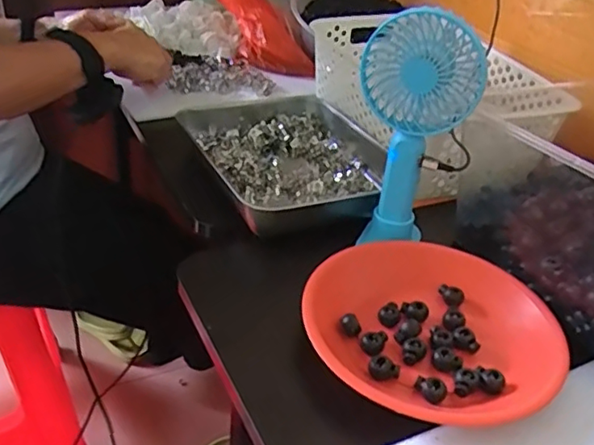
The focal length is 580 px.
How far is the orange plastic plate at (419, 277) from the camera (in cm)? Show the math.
Endpoints: (302, 290), (567, 377)
Real span ~ 21.9 cm
Apparent span = sqrt((567 - 302)**2 + (377 - 290)**2) = 279 px
Depth = focal length * real span / apparent span = 580 * 21.9 / 279 = 45.5 cm
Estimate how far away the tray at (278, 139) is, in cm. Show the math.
Endpoints: (176, 117), (380, 187)
Real span ~ 25.6 cm
Apparent span = sqrt((380 - 176)**2 + (187 - 117)**2) = 216 px
Depth = focal length * real span / apparent span = 580 * 25.6 / 216 = 68.7 cm
